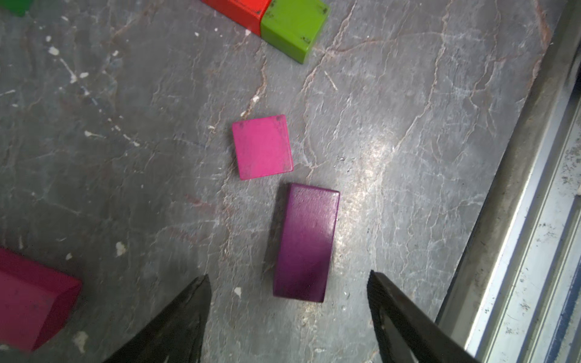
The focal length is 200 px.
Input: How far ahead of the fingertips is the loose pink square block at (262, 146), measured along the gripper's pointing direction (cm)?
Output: ~4.4 centimetres
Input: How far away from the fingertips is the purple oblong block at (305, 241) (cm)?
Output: ~2.5 centimetres
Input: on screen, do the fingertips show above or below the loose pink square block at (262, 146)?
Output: below
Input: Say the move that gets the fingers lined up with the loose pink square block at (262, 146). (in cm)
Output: left: 1.5 centimetres / up: 5.0 centimetres
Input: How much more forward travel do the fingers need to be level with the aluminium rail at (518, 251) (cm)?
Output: ~4.0 centimetres
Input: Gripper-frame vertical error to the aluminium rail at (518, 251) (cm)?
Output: down: 2.1 centimetres
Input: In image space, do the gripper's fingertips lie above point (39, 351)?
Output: yes
